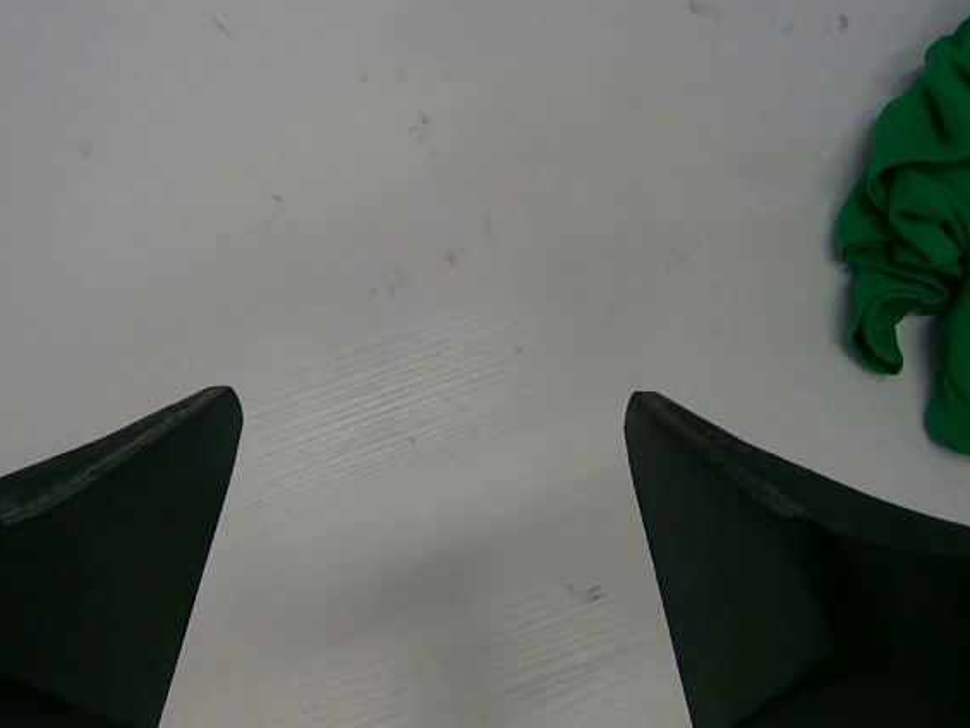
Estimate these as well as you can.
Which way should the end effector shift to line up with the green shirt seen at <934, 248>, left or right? Confirmed: right.
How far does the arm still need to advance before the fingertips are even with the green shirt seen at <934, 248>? It's 0.171 m.
